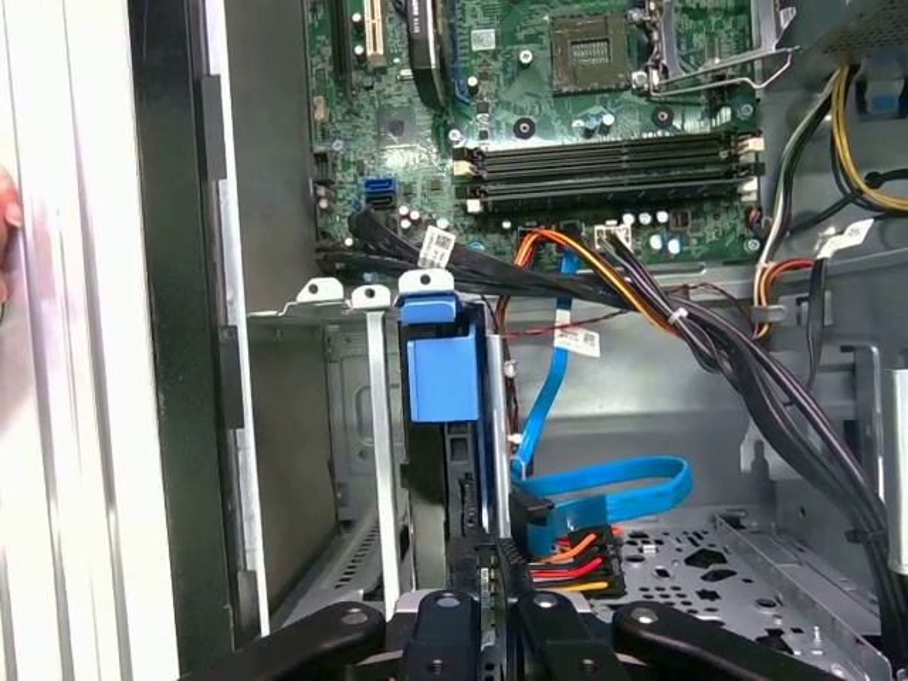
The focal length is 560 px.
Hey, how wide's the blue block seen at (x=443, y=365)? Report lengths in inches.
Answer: about 0.8 in
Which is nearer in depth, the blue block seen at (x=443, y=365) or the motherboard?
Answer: the blue block
